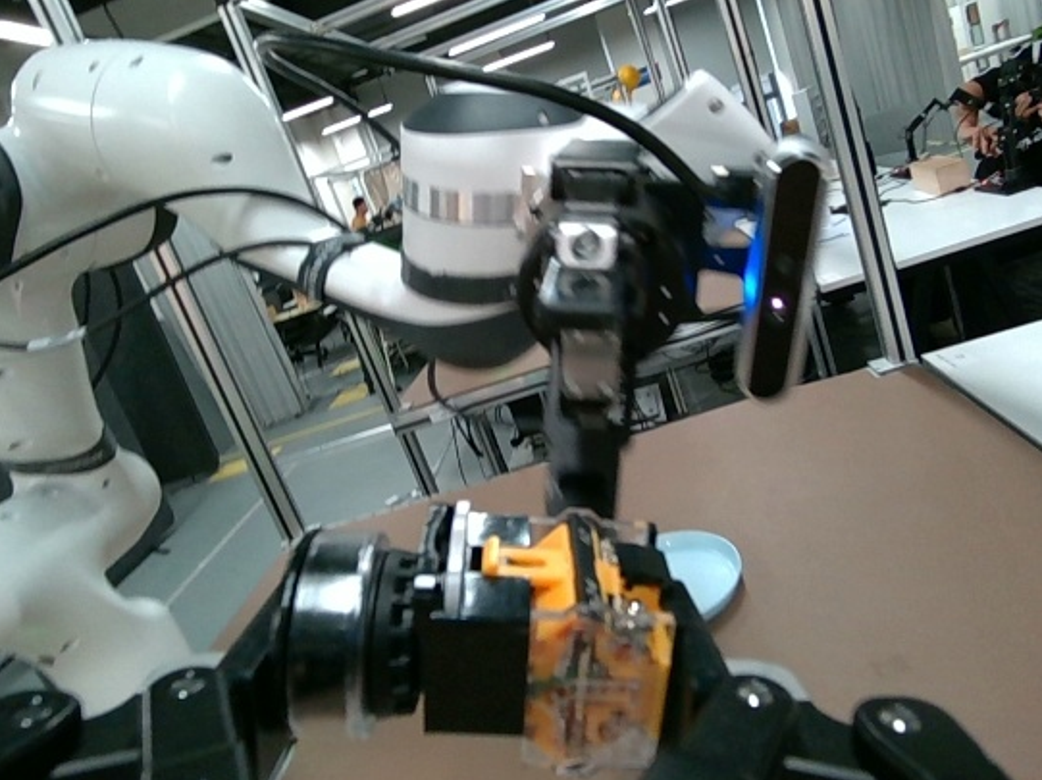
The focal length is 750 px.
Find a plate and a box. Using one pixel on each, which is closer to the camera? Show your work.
Plate: at (703, 559), depth ≈ 90.5 cm
Box: at (935, 174), depth ≈ 245.3 cm
Depths: 90.5 < 245.3
Answer: plate
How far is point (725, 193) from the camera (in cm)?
30.6
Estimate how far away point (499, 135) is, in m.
0.349
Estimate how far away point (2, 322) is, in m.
0.546
